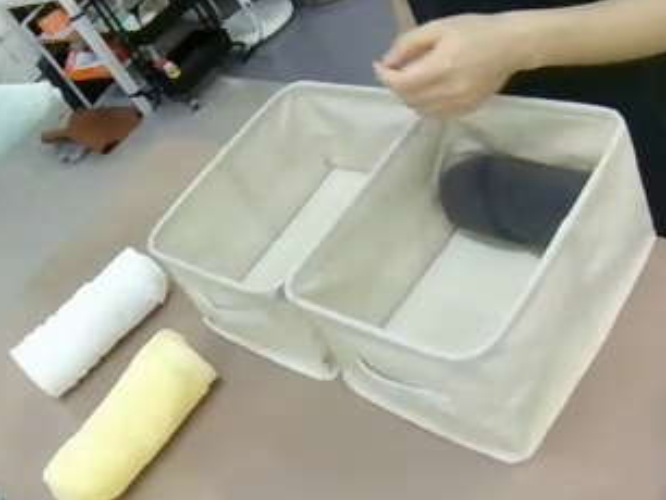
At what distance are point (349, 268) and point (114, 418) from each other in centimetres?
28.7

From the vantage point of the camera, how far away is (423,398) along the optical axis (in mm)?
648

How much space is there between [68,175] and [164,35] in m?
0.747

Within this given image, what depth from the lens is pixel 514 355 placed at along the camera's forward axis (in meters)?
0.579

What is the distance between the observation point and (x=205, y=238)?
2.949 feet

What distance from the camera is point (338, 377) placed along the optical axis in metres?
0.789

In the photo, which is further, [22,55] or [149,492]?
[22,55]

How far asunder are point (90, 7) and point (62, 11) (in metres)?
0.267

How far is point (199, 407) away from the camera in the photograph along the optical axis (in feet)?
2.747

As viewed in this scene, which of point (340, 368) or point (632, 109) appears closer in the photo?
point (340, 368)

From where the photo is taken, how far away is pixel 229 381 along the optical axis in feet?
2.769

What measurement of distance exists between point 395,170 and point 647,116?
304 millimetres

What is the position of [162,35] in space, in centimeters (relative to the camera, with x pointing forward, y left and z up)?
(327.7, 70.7, 93.1)

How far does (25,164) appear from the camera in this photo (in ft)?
12.041

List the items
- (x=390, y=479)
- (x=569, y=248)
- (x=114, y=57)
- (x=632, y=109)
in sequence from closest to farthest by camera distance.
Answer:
(x=569, y=248)
(x=390, y=479)
(x=632, y=109)
(x=114, y=57)

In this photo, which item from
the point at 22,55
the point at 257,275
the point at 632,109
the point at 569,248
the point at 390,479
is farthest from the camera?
the point at 22,55

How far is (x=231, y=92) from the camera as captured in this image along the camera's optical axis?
10.444 feet

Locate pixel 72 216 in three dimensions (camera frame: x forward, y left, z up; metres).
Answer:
(3.069, 1.036, 0.146)

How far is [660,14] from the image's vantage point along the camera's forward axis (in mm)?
667

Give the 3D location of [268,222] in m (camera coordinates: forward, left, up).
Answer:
(0.964, 0.077, 0.033)

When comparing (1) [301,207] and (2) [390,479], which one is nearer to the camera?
(2) [390,479]

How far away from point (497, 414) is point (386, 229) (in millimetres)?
235

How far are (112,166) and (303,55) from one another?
0.917 metres
